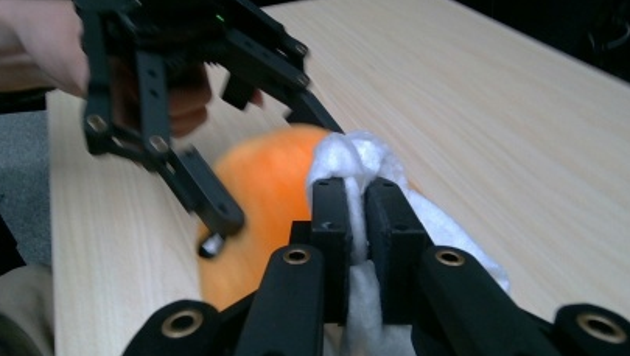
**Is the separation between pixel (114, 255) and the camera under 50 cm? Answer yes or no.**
yes

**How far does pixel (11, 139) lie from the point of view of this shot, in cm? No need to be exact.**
~122 cm

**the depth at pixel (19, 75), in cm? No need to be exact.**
~22 cm

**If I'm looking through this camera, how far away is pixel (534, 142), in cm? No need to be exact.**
~32 cm

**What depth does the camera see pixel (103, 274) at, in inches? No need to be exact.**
~9 in

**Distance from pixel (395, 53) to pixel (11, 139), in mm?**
~1435 mm

